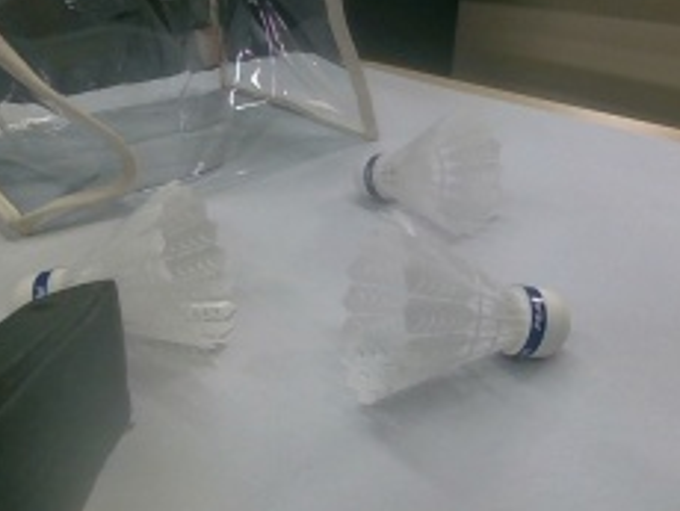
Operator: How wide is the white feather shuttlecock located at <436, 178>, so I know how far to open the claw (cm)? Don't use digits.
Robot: six centimetres
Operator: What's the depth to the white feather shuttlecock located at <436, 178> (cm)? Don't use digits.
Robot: thirty-three centimetres
